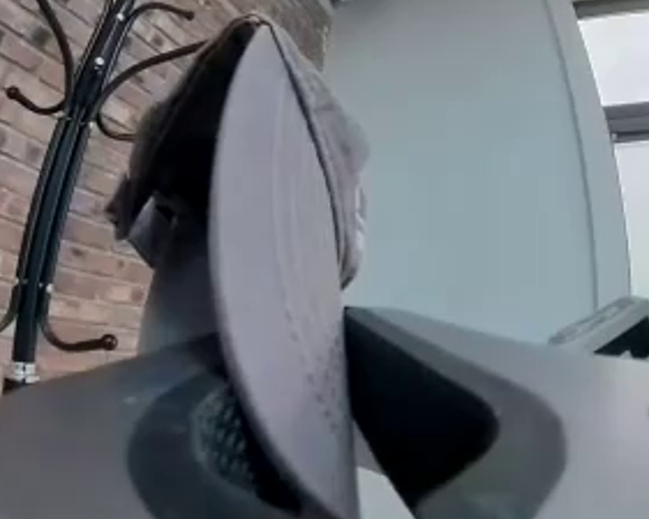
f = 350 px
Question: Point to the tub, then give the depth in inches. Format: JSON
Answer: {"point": null, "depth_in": null}

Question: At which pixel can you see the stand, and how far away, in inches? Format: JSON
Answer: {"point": [70, 151], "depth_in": 16.7}

